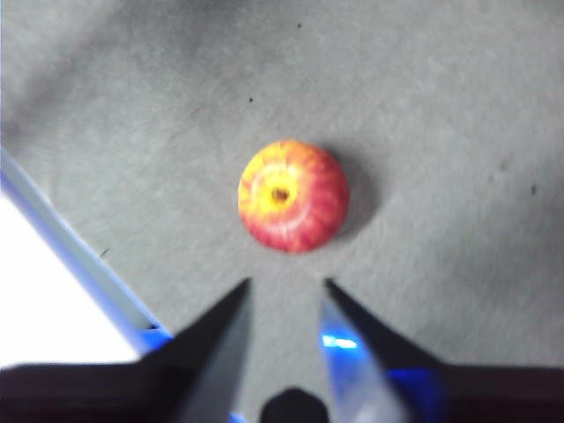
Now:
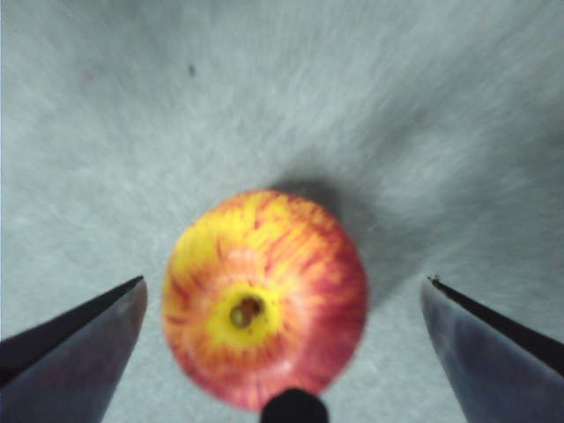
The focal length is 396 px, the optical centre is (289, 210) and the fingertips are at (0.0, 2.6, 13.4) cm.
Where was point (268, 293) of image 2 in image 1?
[289, 178]
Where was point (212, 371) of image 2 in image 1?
[263, 223]
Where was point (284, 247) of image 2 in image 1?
[295, 154]
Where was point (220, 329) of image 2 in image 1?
[267, 202]
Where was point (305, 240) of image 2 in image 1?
[305, 151]
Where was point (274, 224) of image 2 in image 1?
[290, 146]
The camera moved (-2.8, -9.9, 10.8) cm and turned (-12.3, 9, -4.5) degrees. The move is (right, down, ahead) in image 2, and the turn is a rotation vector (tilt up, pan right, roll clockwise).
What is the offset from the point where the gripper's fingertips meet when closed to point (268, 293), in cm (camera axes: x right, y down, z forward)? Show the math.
Same point in image 1: (289, 178)
Lens distortion: small
Without the rotation = (289, 178) rotated by (12.3, -9, 4.5) degrees = (231, 86)
Disparity in y = 86 - 293 = -207 px
Pixels from centre = 86 - 210 = -124 px
Depth = (focal length * move down - pixels from centre * move ahead) / disparity = (396 * (-9.9) - (-124) * 10.8) / (-207) = (-3920.4 - (-1339.2)) / (-207) = -2581.2 / (-207) = 12.5 cm
Right of the camera = (x - centre x) * depth / focal length = (268 - 289) * 12.5 / 396 = -0.7 cm
Down from the camera = (y - centre y) * depth / focal length = (293 - 210) * 12.5 / 396 = 2.6 cm
Offset = (right, down, depth) - fingertips = (-0.7, 2.6, 12.5) - (0.0, 2.6, 13.4) = (-0.7, 0.0, -0.9) cm
Between the fingers? yes
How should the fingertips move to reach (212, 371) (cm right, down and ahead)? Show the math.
Same point in image 1: (263, 223)
Lens distortion: small
Without the rotation = (263, 223) rotated by (12.3, -9, 4.5) degrees = (201, 132)
Disparity in y = 132 - 371 = -239 px
Pixels from centre = 132 - 210 = -78 px
Depth = (focal length * move down - pixels from centre * move ahead) / disparity = (396 * (-9.9) - (-78) * 10.8) / (-239) = (-3920.4 - (-842.4)) / (-239) = -3078 / (-239) = 12.9 cm
Right of the camera = (x - centre x) * depth / focal length = (212 - 289) * 12.9 / 396 = -2.5 cm
Down from the camera = (y - centre y) * depth / focal length = (371 - 210) * 12.9 / 396 = 5.2 cm
Offset = (right, down, depth) - fingertips = (-2.5, 5.2, 12.9) - (0.0, 2.6, 13.4) = (-2.5, 2.6, -0.5) cm
Between the fingers? no
